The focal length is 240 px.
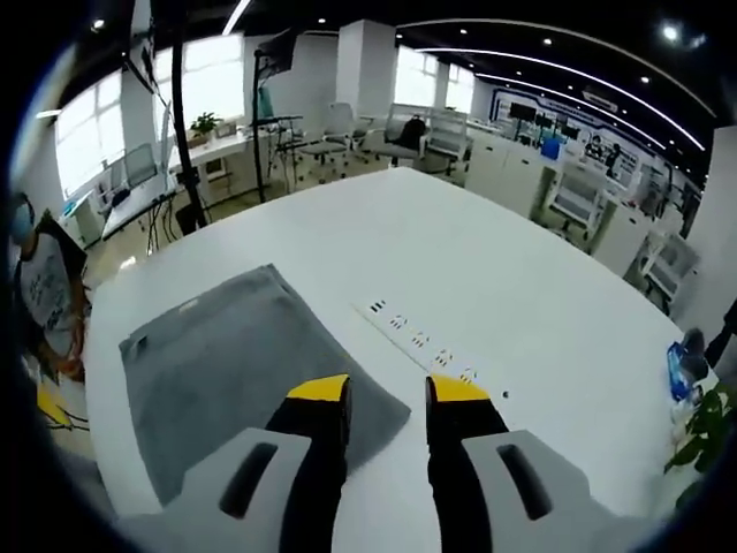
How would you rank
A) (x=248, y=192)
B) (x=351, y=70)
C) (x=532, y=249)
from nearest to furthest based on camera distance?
(x=532, y=249)
(x=248, y=192)
(x=351, y=70)

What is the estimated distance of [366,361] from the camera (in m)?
0.296

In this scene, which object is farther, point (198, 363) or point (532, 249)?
point (532, 249)

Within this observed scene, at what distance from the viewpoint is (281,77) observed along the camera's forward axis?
118.93 inches

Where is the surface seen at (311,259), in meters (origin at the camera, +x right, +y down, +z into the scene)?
(-0.132, -0.018, 0.447)

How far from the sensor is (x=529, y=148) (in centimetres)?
254.1

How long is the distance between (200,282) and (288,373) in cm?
27.3

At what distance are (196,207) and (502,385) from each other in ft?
3.207

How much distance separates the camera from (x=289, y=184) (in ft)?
8.781

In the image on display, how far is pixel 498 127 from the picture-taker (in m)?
4.580

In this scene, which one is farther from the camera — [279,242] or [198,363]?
[279,242]

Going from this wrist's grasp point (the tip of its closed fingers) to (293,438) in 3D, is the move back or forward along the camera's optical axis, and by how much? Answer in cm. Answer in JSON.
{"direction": "back", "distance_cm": 7.3}

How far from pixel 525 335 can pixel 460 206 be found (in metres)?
0.457

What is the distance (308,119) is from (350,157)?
138.8 cm

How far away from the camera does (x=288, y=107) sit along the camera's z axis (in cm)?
346.6

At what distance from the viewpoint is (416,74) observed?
4.218 m

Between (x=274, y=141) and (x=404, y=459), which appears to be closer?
(x=404, y=459)

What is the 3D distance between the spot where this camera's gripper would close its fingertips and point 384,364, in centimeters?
17.9

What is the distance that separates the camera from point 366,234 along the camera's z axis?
52.4 centimetres

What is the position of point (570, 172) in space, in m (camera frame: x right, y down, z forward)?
(1.734, -0.891, 1.597)

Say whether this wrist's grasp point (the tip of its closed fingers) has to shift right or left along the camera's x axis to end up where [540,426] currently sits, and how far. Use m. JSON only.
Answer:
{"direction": "right", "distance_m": 0.195}

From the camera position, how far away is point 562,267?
48.5 centimetres

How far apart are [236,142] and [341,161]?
2.011m

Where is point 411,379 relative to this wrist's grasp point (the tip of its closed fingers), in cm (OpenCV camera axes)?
(2.6, 8.1, 15.1)

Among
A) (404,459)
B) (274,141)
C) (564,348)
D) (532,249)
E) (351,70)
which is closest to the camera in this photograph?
(404,459)

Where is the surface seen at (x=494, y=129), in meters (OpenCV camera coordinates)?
(2.445, -3.020, 4.221)

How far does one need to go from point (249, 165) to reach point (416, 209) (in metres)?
2.734
